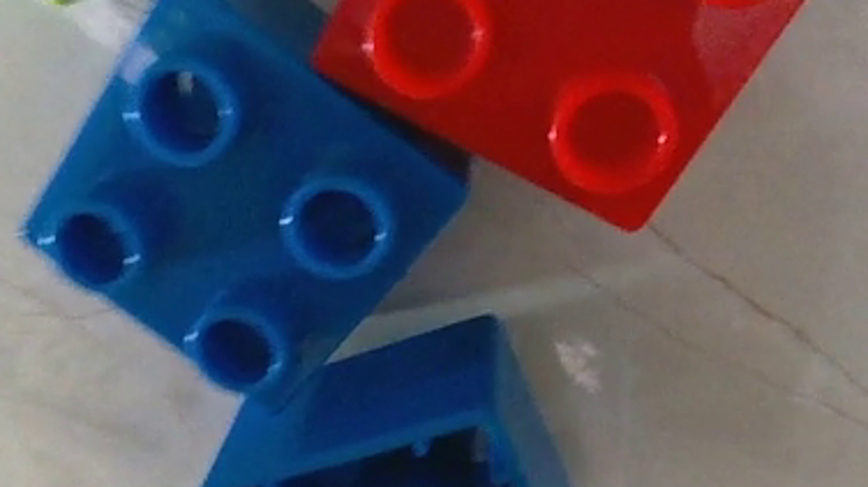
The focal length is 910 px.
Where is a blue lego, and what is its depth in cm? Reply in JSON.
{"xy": [248, 206], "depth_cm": 8.2}
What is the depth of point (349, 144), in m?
0.078
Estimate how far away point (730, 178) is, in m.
0.092
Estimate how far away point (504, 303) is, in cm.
10.2
